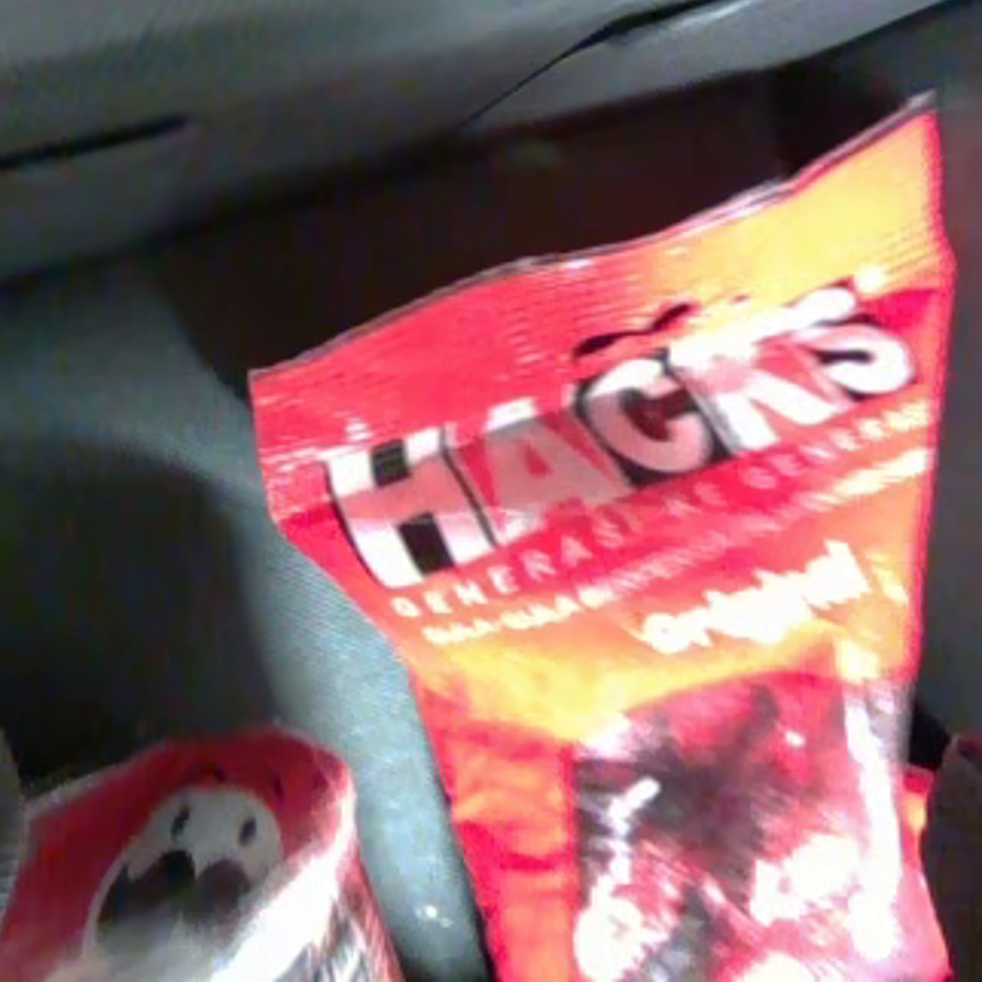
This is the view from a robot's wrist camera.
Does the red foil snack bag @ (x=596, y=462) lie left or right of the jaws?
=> right
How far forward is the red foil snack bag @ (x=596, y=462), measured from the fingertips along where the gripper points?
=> 0.051 m
